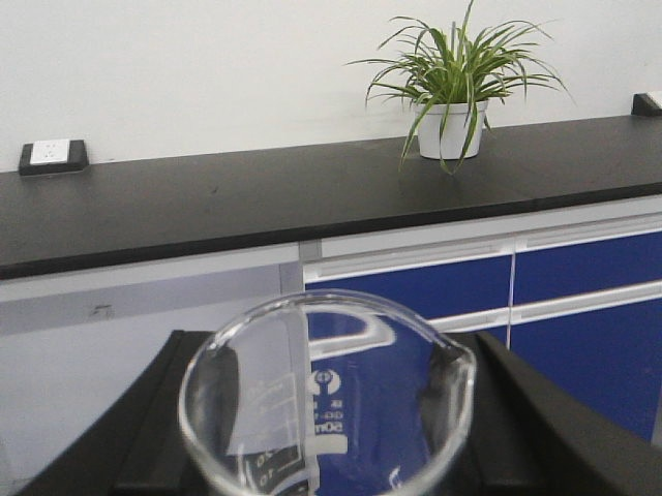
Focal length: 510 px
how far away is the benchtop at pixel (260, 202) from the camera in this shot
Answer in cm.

Its depth is about 95.0 centimeters.

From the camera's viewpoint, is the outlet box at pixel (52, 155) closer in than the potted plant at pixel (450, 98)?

no

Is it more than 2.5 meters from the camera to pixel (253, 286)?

no

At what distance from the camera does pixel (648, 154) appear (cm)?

Approximately 113.6 centimeters.

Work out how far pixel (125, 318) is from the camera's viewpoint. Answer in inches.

I'd say 45.6 inches.

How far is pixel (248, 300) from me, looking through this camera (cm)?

120.7 centimeters from the camera.

